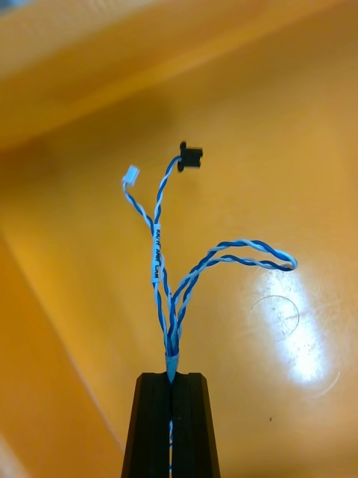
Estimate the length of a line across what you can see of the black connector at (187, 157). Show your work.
Actual span ~ 1.0 cm
Edges: (180, 156), (200, 159)
Span in pixels = sqrt((200 - 180)**2 + (159 - 156)**2) = 20 px
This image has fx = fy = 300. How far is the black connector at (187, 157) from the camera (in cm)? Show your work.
Depth = focal length * actual span / span in pixels = 300 * 1.0 / 20 = 15.0 cm
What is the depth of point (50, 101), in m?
0.128
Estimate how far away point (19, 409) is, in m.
0.145
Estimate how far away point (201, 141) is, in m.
0.156
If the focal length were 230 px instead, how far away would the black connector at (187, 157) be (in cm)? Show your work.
Depth = focal length * actual span / span in pixels = 230 * 1.0 / 20 = 11.5 cm
